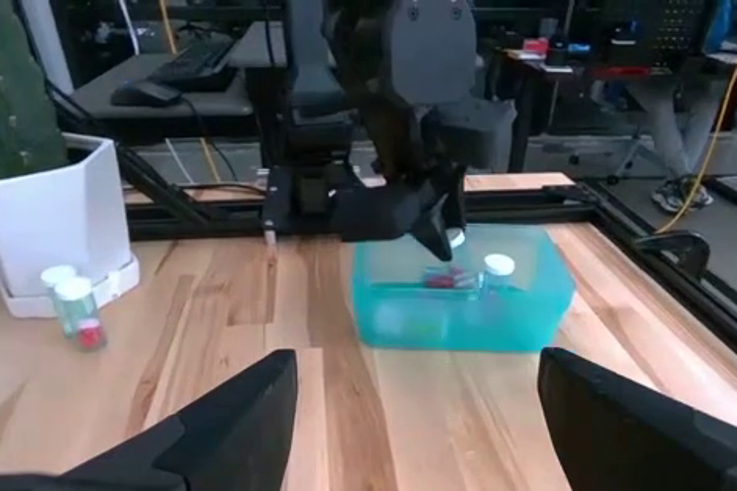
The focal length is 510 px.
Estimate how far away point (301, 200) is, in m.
0.601
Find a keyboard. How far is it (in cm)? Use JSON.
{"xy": [197, 71], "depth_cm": 99.2}
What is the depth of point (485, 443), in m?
0.348
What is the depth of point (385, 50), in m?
0.284
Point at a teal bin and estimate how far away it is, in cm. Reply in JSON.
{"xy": [499, 318], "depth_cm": 41.4}
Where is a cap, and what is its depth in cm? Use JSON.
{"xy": [499, 265], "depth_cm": 43.6}
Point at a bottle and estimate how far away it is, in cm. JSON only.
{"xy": [72, 290], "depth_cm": 39.7}
